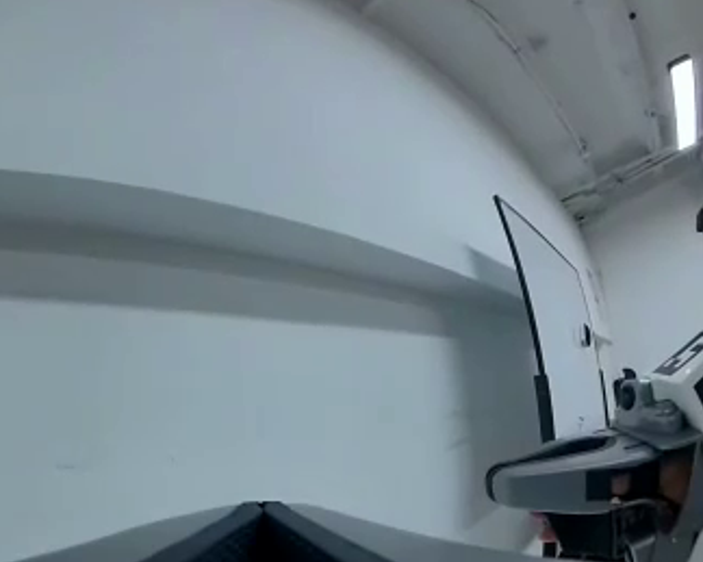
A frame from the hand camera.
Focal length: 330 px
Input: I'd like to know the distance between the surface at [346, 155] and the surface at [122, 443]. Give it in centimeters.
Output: My estimate is 83.4 centimeters.
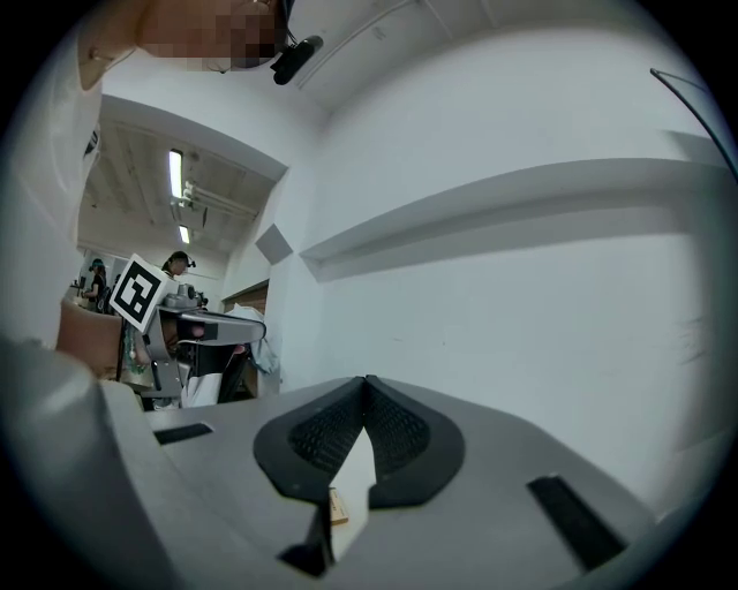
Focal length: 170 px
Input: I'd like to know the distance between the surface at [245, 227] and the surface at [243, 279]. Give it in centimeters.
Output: My estimate is 183.6 centimeters.
